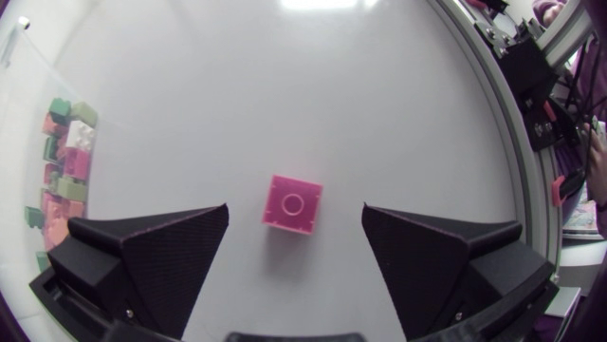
- What does the brick at (293, 201) measure across?
- My estimate is 3.1 cm.
